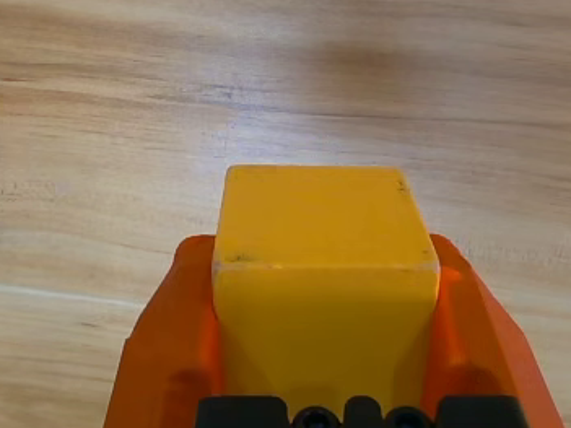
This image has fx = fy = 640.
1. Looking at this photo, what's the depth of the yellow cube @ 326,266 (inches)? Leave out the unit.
4.4
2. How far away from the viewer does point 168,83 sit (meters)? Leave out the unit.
0.255
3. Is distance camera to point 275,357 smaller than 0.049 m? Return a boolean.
False
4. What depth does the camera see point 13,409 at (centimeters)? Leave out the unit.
32.1
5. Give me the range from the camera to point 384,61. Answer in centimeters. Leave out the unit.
24.3
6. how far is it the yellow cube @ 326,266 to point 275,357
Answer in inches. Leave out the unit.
0.8
